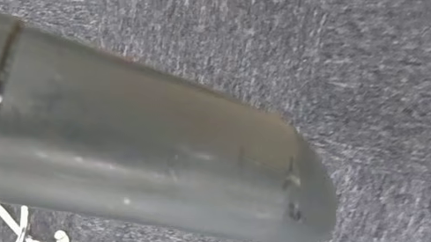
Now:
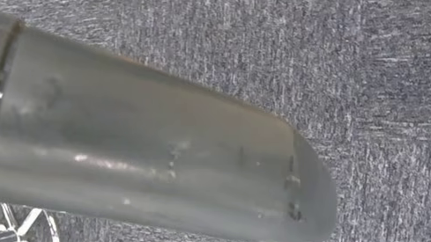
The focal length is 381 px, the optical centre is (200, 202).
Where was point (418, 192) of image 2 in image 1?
[347, 208]
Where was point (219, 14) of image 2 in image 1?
[195, 16]
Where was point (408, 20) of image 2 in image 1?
[359, 51]
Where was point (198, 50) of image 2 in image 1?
[173, 47]
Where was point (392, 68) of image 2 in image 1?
[340, 92]
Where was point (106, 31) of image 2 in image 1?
[91, 14]
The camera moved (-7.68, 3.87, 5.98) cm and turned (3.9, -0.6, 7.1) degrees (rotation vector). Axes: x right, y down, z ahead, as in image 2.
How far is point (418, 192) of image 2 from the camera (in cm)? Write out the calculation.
In image 1: (347, 208)
Lens distortion: small
Without the rotation = (347, 208) rotated by (-3.9, 0.6, -7.1) degrees = (353, 215)
Parallax in x = 353 − 418 = -65 px
Pixels from centre = 353 − 200 = 153 px
Depth = (focal length × move right − pixels from centre × move ahead) / parallax = (381 × (-7.68) − 153 × 5.98) / (-65) = (-2926.08 − 914.94) / (-65) = -3841.02 / (-65) = 59.1 cm
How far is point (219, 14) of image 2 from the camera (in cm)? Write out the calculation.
In image 1: (195, 16)
Lens distortion: small
Without the rotation = (195, 16) rotated by (-3.9, 0.6, -7.1) degrees = (178, 49)
Parallax in x = 178 − 219 = -41 px
Pixels from centre = 178 − 200 = -22 px
Depth = (focal length × move right − pixels from centre × move ahead) / parallax = (381 × (-7.68) − (-22) × 5.98) / (-41) = (-2926.08 − (-131.56)) / (-41) = -2794.52 / (-41) = 68.2 cm
